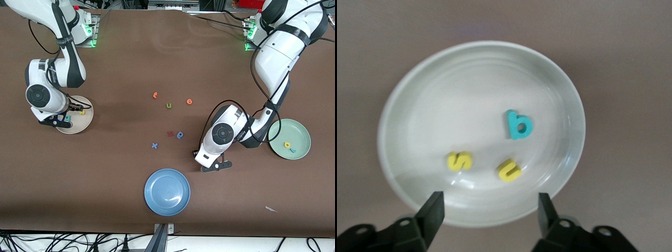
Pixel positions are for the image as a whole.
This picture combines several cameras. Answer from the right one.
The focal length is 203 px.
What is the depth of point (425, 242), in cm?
11.7
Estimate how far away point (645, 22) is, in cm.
20.7
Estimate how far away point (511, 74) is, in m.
0.193
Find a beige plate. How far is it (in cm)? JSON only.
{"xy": [406, 94], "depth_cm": 17.3}
